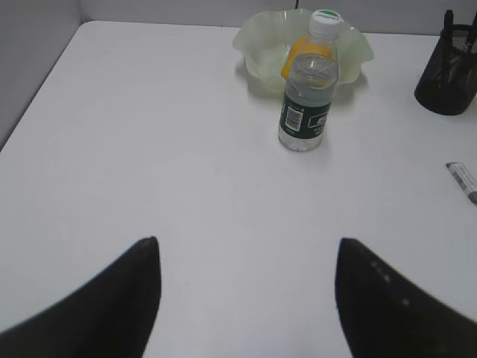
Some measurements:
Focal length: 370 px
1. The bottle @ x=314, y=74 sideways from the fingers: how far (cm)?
right: 7.8 centimetres
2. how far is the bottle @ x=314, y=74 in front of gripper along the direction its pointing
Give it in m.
0.312 metres
